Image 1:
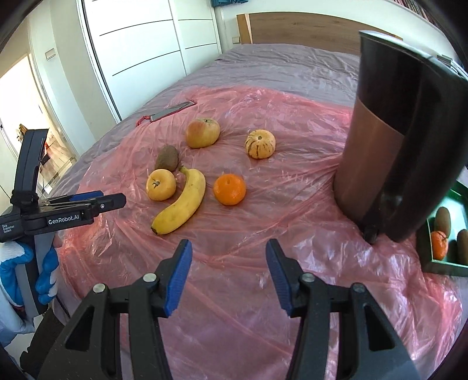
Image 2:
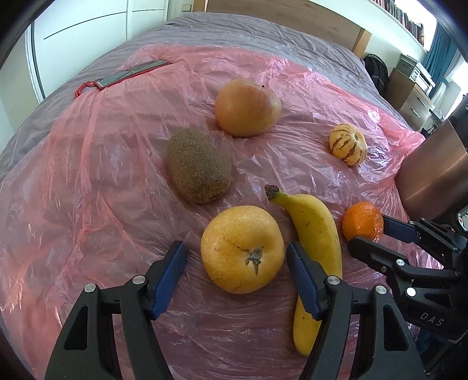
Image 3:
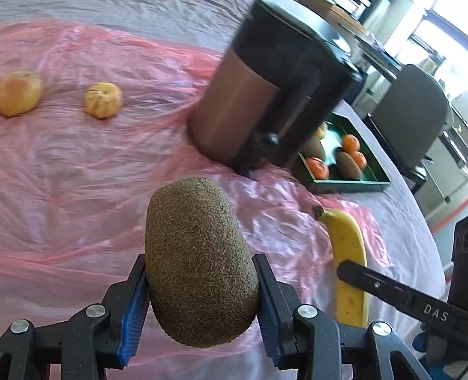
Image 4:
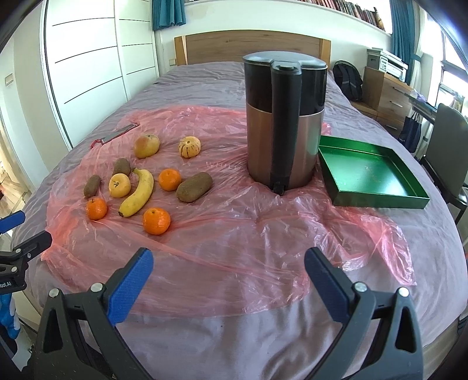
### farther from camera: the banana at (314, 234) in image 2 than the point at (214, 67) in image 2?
no

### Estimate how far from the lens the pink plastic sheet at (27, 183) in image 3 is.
Depth: 21.3 cm.

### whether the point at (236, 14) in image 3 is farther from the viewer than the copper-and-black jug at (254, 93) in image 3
yes

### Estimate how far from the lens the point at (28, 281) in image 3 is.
Depth: 16.3 cm.

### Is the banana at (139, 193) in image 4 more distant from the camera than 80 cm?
no

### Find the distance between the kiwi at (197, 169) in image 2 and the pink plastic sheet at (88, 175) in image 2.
Close to 10.1 cm.

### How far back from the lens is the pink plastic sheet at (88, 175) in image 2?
Roughly 11.7 cm from the viewpoint.

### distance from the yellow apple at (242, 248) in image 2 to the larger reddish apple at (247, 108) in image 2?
13.0 cm

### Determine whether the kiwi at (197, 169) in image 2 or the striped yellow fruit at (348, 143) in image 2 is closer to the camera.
The kiwi is closest.

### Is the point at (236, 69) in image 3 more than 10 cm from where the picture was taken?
yes

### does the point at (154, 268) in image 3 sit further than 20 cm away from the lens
no

